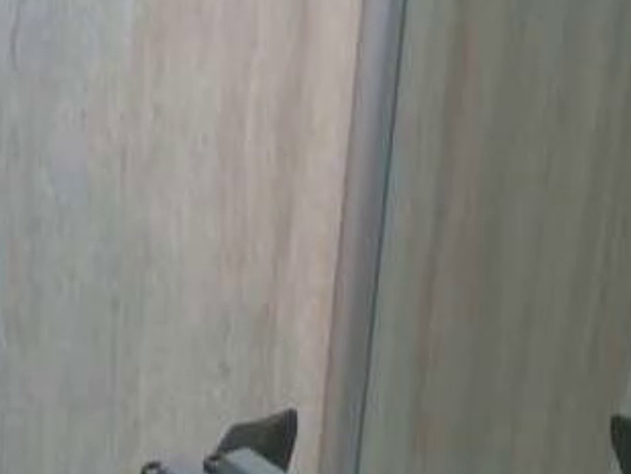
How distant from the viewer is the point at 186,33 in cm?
61.0

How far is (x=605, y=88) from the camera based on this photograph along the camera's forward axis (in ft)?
1.722

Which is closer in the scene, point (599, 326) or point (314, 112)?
point (599, 326)

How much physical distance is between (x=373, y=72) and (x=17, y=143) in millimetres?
343

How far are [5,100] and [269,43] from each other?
233 millimetres

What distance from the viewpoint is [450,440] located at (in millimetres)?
675

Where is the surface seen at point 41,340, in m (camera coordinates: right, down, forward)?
(-0.222, 0.064, 0.590)

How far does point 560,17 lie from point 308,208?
0.306 metres

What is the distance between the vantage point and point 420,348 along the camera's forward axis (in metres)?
0.703

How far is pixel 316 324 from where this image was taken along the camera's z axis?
765mm

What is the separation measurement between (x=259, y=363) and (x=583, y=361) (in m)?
0.341

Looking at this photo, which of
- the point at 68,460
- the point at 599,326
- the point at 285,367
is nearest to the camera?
the point at 599,326

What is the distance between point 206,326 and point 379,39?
0.287 meters

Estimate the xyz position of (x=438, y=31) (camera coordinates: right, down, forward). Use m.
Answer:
(0.129, -0.160, 0.671)

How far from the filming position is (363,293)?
750mm

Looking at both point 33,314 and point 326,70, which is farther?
point 326,70

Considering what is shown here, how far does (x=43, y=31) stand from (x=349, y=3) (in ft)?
0.989

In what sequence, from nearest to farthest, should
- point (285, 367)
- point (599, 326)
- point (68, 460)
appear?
point (599, 326)
point (68, 460)
point (285, 367)

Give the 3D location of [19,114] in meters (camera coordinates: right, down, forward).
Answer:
(-0.223, -0.071, 0.546)

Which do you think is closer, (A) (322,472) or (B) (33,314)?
(B) (33,314)

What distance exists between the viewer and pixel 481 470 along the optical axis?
64.5 centimetres

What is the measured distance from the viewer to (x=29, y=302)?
1.898 feet

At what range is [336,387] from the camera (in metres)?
0.776
